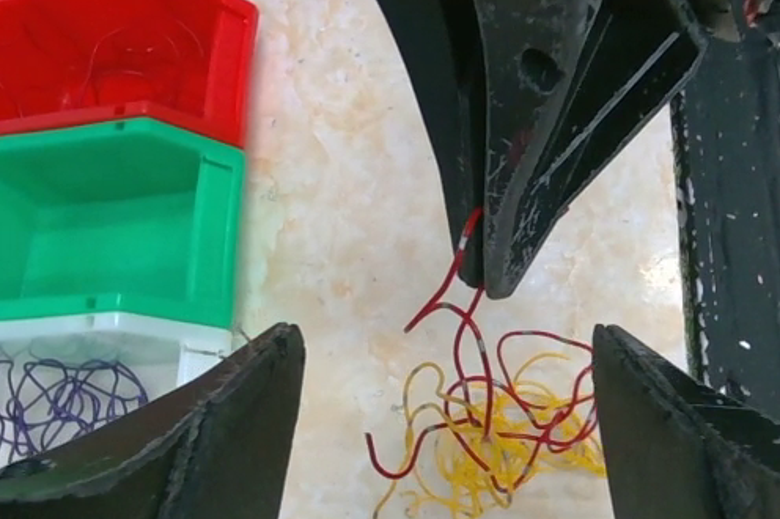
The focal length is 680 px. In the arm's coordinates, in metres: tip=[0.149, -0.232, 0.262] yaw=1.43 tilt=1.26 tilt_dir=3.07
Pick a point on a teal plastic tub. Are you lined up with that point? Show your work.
Teal plastic tub: pixel (79, 216)
Going straight down, the gripper lands at: (548, 458)
Error right in the picture ≈ -0.320 m
Error up in the picture ≈ 0.171 m
Picture right, in the arm's axes = (cos(yaw), sin(yaw)) = (cos(1.43), sin(1.43)) = (0.140, 0.990)
Picture up, in the arm's axes = (-sin(yaw), cos(yaw)) = (-0.990, 0.140)
Move = error right * picture right + error up * picture up = -0.320 * (0.140, 0.990) + 0.171 * (-0.990, 0.140) = (-0.214, -0.293) m
Goal = tip + move = (0.149, -0.232) + (-0.214, -0.293) = (-0.065, -0.525) m
Distance to move = sqrt((-0.214)^2 + (-0.293)^2) = 0.363 m
Lined up (within 0.02 m)? 0.363 >= 0.02, so no
